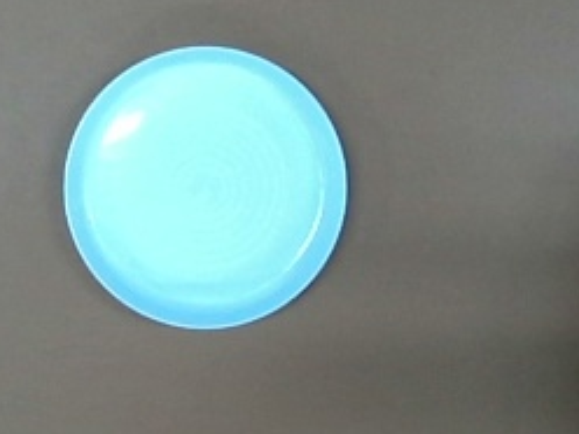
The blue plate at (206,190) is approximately 18 centimeters in width.
